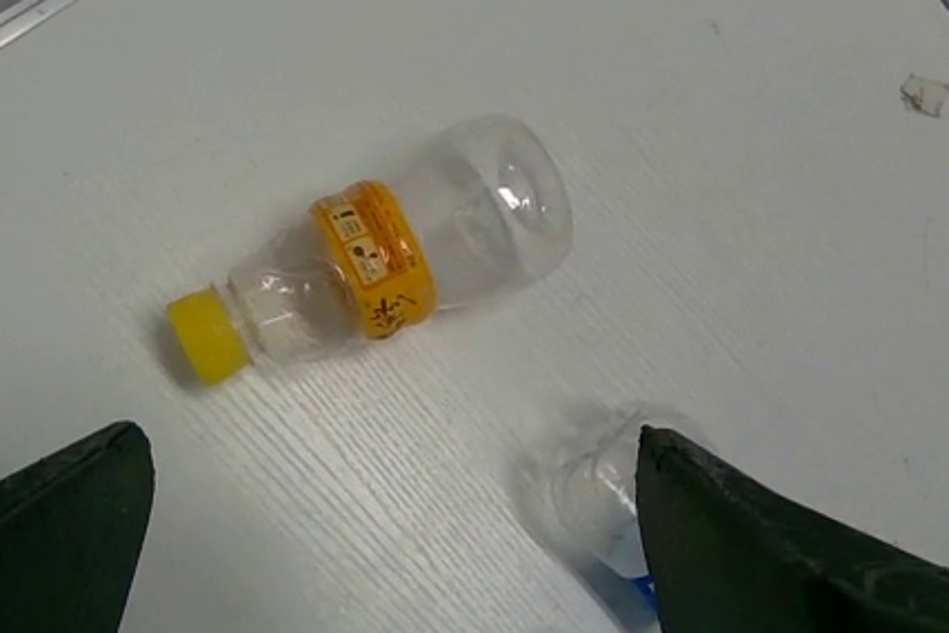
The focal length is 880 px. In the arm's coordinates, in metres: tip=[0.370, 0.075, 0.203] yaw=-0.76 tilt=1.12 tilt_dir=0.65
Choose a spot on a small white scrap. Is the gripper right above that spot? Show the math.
Small white scrap: pixel (923, 96)
Going straight down, the gripper lands at: (249, 493)
Gap right in the picture ≈ 0.329 m
Gap up in the picture ≈ 0.205 m
Picture right, in the arm's axes = (cos(yaw), sin(yaw)) = (cos(-0.76), sin(-0.76)) = (0.725, -0.689)
Picture up, in the arm's axes = (-sin(yaw), cos(yaw)) = (0.689, 0.725)
Move = gap right × picture right + gap up × picture up = 0.329 × (0.725, -0.689) + 0.205 × (0.689, 0.725) = (0.380, -0.078) m
Target = tip + move = (0.370, 0.075) + (0.380, -0.078) = (0.750, -0.003) m
Length of the move = √(0.380² + (-0.078)²) = 0.388 m
Lined up (within 0.02 m)? 0.388 ≥ 0.02, so no
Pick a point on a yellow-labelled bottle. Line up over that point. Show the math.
Yellow-labelled bottle: pixel (470, 227)
Going straight down, the gripper lands at: (249, 493)
Gap right in the picture ≈ 0.070 m
Gap up in the picture ≈ 0.095 m
Picture right, in the arm's axes = (cos(yaw), sin(yaw)) = (cos(-0.76), sin(-0.76)) = (0.725, -0.689)
Picture up, in the arm's axes = (-sin(yaw), cos(yaw)) = (0.689, 0.725)
Move = gap right × picture right + gap up × picture up = 0.070 × (0.725, -0.689) + 0.095 × (0.689, 0.725) = (0.116, 0.021) m
Target = tip + move = (0.370, 0.075) + (0.116, 0.021) = (0.486, 0.096) m
Length of the move = √(0.116² + 0.021²) = 0.118 m
Lined up before the move (within 0.02 m)? 0.118 ≥ 0.02, so no
